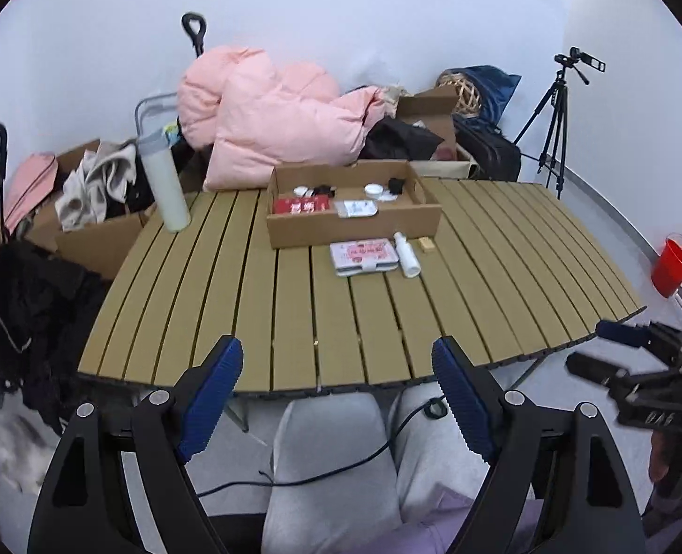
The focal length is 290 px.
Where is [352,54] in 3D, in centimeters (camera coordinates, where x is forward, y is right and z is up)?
(84.2, 4.7, 82.3)

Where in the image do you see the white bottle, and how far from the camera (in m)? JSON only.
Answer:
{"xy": [406, 257], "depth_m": 0.450}

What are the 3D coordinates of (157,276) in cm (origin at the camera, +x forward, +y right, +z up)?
(45.0, -33.3, -0.4)

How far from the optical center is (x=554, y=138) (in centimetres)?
99.6

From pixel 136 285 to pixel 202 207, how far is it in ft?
0.83

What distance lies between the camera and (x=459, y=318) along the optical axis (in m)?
0.40

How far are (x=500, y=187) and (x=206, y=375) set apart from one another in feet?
2.73

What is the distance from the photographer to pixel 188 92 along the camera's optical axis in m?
0.60

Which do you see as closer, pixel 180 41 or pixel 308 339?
pixel 308 339

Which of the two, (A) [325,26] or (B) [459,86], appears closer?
(A) [325,26]

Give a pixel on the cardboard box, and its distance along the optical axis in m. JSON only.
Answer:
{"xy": [351, 225], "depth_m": 0.479}

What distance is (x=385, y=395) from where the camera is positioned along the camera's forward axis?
358mm

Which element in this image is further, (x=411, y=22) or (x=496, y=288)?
(x=411, y=22)

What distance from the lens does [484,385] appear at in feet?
0.25

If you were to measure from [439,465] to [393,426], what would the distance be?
0.10 m

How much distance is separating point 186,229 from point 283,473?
50.7cm

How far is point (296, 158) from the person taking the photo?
607mm

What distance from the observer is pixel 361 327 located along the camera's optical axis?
38.8cm

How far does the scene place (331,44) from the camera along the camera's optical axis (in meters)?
0.81
